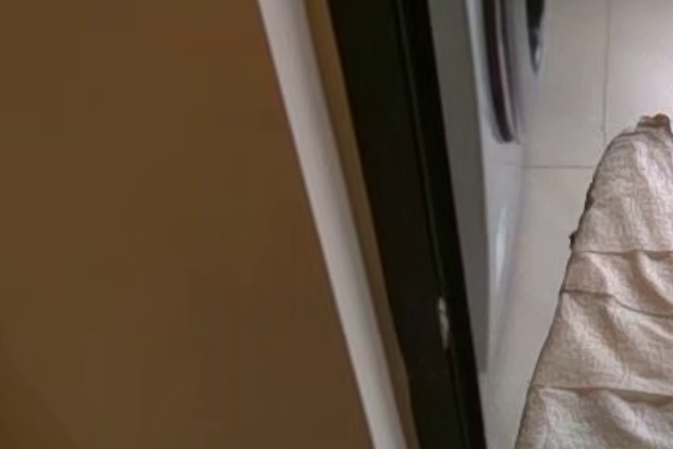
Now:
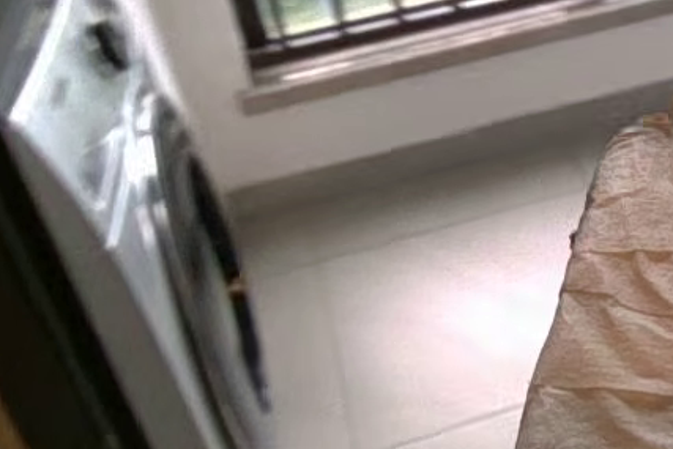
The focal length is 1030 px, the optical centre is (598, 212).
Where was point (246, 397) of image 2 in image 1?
[521, 48]
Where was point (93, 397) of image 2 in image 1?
out of view
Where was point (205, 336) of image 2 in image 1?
out of view
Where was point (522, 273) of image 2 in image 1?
out of view
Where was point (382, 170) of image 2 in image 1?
out of view
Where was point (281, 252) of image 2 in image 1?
out of view
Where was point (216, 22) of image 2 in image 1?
out of view
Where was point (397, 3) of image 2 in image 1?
out of view
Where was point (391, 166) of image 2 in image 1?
out of view
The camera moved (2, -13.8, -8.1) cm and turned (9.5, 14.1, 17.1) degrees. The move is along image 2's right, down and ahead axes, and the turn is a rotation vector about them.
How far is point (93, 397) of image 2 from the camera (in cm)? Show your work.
In image 1: out of view, so can't triangulate
Depth ≈ 58.7 cm
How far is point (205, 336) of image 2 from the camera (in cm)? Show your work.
In image 1: out of view, so can't triangulate
Depth ≈ 109.3 cm
